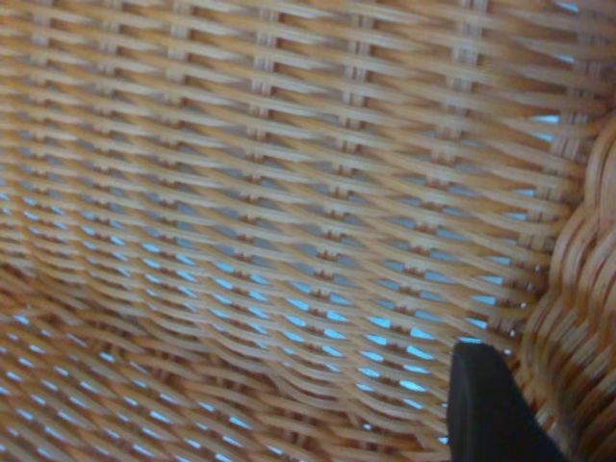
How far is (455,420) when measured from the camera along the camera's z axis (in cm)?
11.9

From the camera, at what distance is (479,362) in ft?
0.365

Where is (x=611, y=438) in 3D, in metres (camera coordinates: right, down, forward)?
(0.059, 0.039, 0.114)

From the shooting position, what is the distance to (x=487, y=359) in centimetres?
11.2

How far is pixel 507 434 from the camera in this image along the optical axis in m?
0.089

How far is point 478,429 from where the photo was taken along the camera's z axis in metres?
0.090

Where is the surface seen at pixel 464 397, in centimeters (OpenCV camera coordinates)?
(3.0, 3.0, 10.8)

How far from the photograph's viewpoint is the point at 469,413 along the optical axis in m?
0.099

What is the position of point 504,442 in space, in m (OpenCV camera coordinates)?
(0.030, 0.030, 0.087)

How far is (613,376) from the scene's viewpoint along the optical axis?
4.56 inches

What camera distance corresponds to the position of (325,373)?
19.7 centimetres

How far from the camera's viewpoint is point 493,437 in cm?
8.8

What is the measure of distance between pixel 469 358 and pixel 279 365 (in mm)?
100
